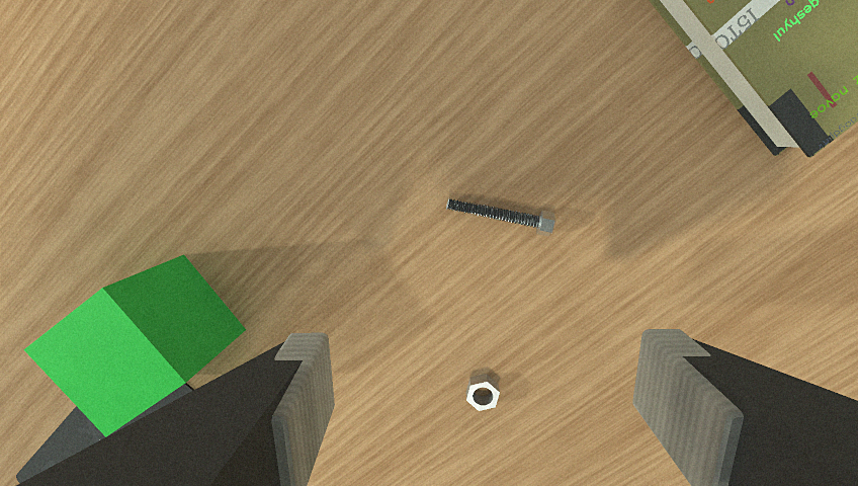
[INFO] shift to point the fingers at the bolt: right by 0.5 inches and up by 0.9 inches
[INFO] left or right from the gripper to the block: left
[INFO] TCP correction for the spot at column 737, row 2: right by 2.3 inches and up by 3.0 inches
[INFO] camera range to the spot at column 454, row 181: 4.8 inches
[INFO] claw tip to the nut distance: 2.2 inches
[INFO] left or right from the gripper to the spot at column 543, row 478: right
